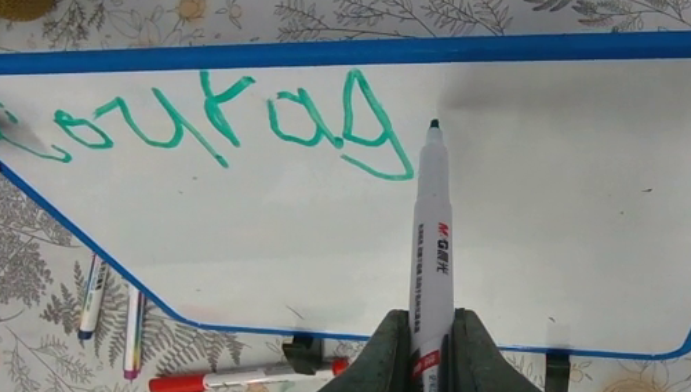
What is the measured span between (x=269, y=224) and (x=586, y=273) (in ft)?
0.44

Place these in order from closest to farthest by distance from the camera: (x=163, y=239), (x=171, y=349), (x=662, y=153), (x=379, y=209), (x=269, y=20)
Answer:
(x=662, y=153), (x=379, y=209), (x=163, y=239), (x=269, y=20), (x=171, y=349)

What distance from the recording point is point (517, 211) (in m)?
0.21

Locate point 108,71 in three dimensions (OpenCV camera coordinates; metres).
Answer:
(-0.073, -0.039, 0.204)

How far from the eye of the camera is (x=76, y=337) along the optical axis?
446mm

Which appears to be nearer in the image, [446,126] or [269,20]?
[446,126]

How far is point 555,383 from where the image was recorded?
0.31 meters

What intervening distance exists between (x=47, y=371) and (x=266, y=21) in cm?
29.8

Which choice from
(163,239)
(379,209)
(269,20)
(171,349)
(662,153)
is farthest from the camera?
(171,349)

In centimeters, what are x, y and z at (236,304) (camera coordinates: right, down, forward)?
(-5.9, 6.0, 33.8)

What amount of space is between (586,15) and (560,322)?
0.17 meters

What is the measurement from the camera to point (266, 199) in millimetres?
244

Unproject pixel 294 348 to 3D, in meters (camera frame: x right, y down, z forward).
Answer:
(-0.031, 0.094, 0.370)

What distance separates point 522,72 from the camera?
160 mm

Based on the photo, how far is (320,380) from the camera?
0.38 meters

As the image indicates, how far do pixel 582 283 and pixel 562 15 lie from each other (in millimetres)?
159

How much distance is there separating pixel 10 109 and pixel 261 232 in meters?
0.10

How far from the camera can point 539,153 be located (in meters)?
0.18

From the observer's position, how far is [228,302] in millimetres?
338

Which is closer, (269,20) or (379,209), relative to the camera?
(379,209)

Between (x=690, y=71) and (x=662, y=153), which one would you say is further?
(x=662, y=153)

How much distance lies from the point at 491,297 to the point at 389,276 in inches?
1.88

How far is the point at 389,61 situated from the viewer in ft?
0.56
